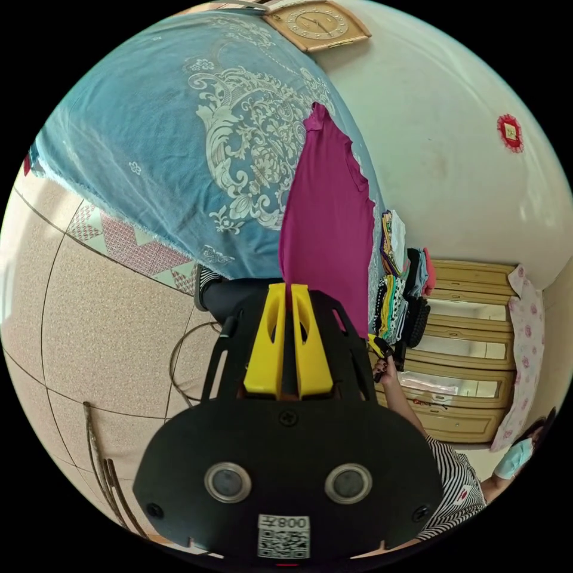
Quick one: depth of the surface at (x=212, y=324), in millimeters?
1118mm

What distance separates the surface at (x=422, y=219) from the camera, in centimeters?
164cm

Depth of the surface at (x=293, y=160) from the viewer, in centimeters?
43cm

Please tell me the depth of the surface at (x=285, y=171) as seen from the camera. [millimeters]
402mm

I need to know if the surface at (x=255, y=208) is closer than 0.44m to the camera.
Yes

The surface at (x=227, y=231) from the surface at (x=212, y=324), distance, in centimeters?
92cm

